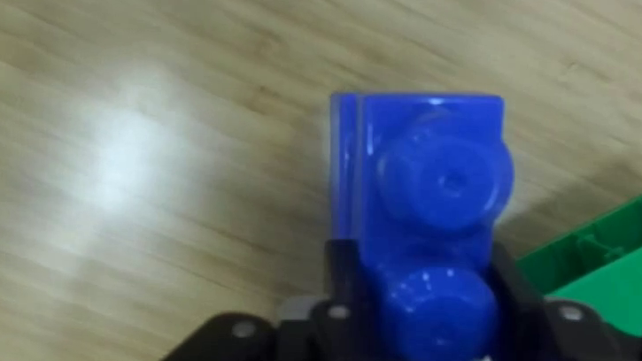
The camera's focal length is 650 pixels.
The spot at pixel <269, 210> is 0.0 cm above the table.
